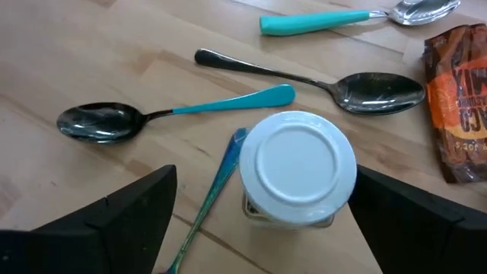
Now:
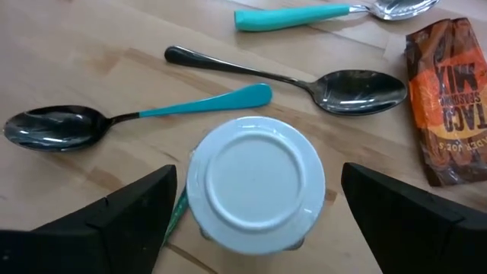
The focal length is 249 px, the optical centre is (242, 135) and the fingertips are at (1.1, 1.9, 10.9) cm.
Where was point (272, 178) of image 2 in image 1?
[311, 163]
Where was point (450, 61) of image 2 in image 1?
[467, 65]
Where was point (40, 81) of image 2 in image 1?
[84, 80]
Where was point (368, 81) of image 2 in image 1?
[389, 83]
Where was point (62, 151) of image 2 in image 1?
[102, 144]
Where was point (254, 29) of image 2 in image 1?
[278, 33]
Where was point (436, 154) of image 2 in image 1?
[453, 153]
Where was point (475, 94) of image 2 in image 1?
out of view
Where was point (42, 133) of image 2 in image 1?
[94, 127]
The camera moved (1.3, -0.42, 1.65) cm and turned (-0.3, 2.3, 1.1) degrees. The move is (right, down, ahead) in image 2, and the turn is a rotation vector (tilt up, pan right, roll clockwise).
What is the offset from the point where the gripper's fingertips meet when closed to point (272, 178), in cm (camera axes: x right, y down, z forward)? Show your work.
Same point in image 1: (311, 163)
Lens distortion: small
Without the rotation = (311, 163) rotated by (0.3, -2.3, -1.1) degrees = (301, 160)
Disparity in x = 301 - 272 = 29 px
Pixels from centre = 301 - 242 = 59 px
Depth = (focal length × move right - pixels from centre × move ahead) / disparity = (249 × 1.3 - 59 × 1.65) / 29 = (323.7 - 97.35) / 29 = 226.35 / 29 = 7.8 cm
Right of the camera = (x - centre x) × depth / focal length = (272 - 242) × 7.8 / 249 = 0.9 cm
Down from the camera = (y - centre y) × depth / focal length = (178 - 135) × 7.8 / 249 = 1.3 cm
From the fingertips = (right, down, depth) - fingertips = (0.9, 1.3, 7.8) - (1.1, 1.9, 10.9) = (-0.2, -0.6, -3.1) cm
Between the fingers? maybe
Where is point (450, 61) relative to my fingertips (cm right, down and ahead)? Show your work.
Same point in image 1: (467, 65)
Lens distortion: small
Without the rotation = (467, 65) rotated by (0.3, -2.3, -1.1) degrees = (448, 62)
Disparity in x = 448 - 450 = -2 px, too small to triangulate
Depth ≈ 18.9 cm
Right of the camera ≈ 16.0 cm
Down from the camera ≈ -5.7 cm
From the fingertips = (right, down, depth) - fingertips = (16.0, -5.7, 18.9) - (1.1, 1.9, 10.9) = (14.9, -7.6, 8.0) cm
Between the fingers? no
